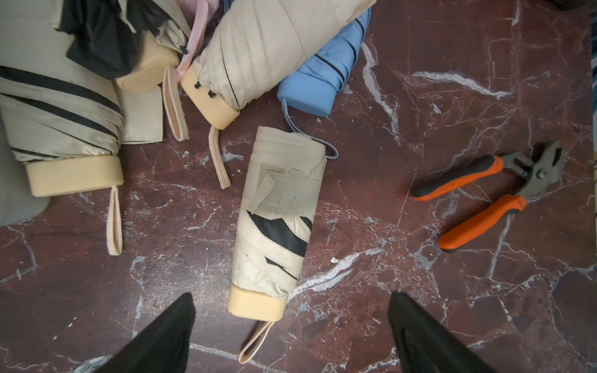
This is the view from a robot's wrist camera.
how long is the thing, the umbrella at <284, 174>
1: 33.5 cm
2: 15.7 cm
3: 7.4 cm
2
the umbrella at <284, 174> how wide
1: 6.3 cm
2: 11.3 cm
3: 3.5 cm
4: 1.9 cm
1
